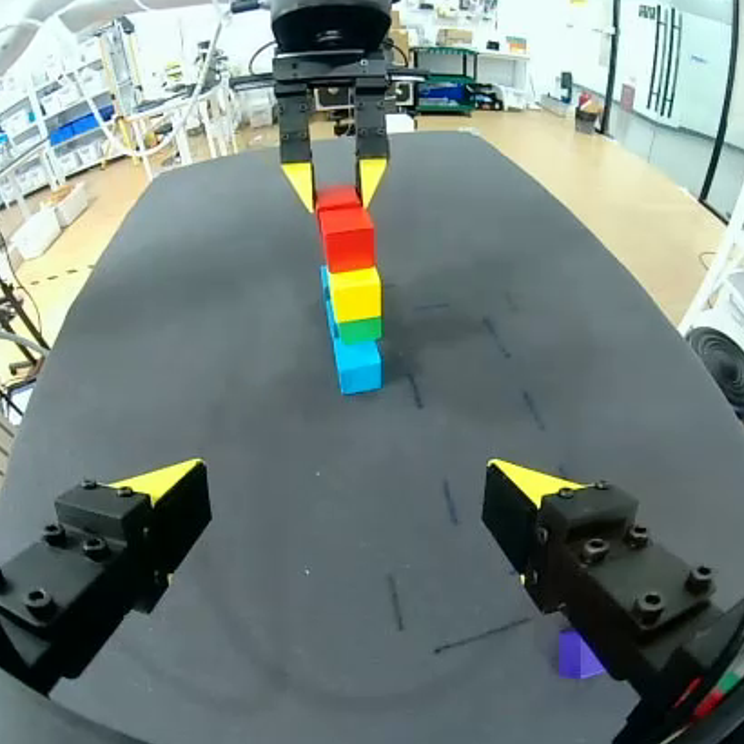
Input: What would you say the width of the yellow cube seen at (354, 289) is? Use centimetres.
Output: around 3 cm
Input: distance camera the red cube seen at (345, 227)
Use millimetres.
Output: around 221 mm
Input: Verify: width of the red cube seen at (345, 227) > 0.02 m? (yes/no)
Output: yes
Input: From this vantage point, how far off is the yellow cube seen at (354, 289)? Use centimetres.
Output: around 23 cm
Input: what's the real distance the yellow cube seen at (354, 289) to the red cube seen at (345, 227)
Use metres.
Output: around 0.04 m
